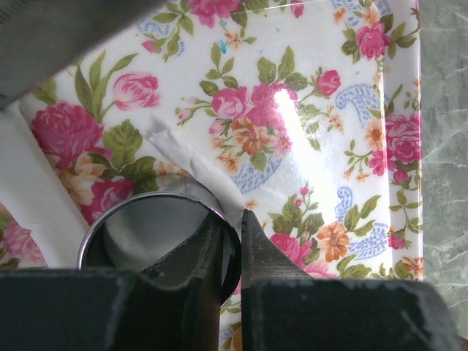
The distance separating the floral tray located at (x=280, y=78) from the fingertips is 2.7 in.
